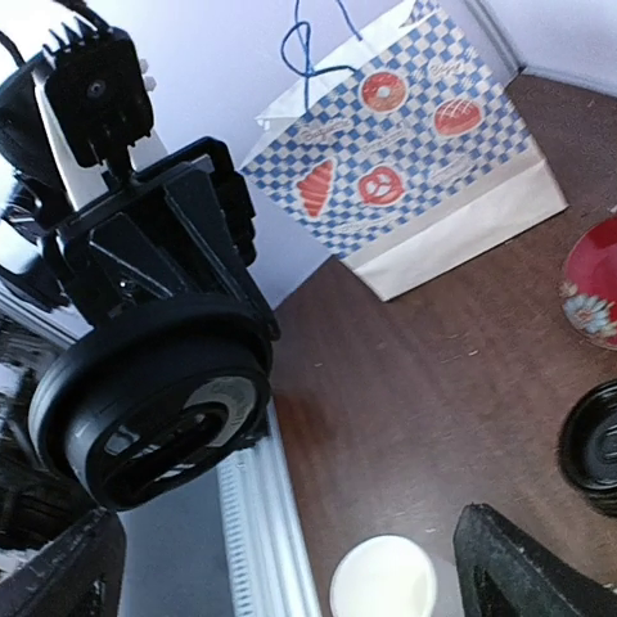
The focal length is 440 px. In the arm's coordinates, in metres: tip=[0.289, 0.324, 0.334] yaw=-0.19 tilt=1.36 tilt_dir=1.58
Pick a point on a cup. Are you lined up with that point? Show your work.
Cup: pixel (386, 577)
Spot straight below the gripper: (570, 594)
Error right in the image ≈ -0.104 m
Error up in the image ≈ 0.043 m
Image right, in the arm's axes = (cos(yaw), sin(yaw)) = (cos(-0.19), sin(-0.19)) = (0.982, -0.189)
Image up, in the arm's axes = (-sin(yaw), cos(yaw)) = (0.189, 0.982)
Move = error right × image right + error up × image up = -0.104 × (0.982, -0.189) + 0.043 × (0.189, 0.982) = (-0.094, 0.062) m
Goal = tip + move = (0.289, 0.324) + (-0.094, 0.062) = (0.195, 0.386) m
Distance to move = √((-0.094)² + 0.062²) = 0.113 m
Lined up (within 0.02 m)? 0.113 ≥ 0.02, so no
